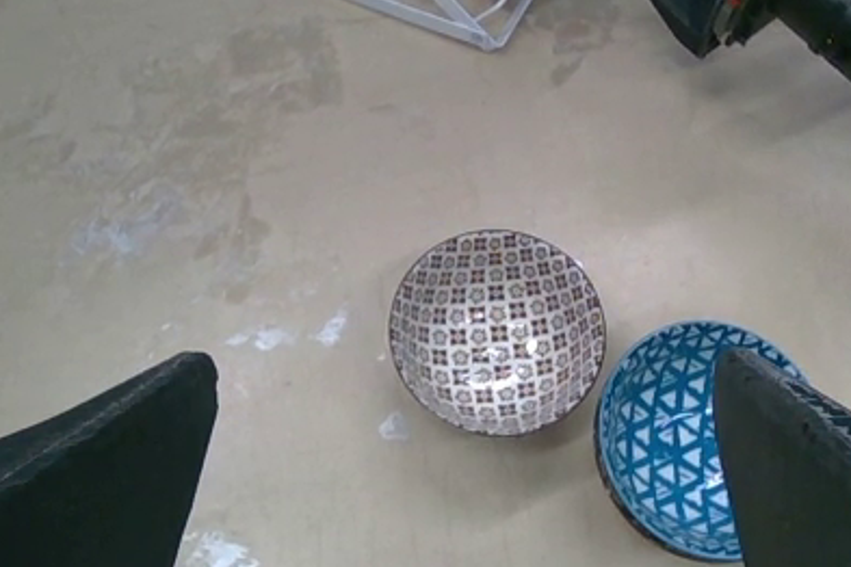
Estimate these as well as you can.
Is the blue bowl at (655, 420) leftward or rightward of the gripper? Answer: right
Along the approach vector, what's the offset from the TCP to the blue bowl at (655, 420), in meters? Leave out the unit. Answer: 0.150
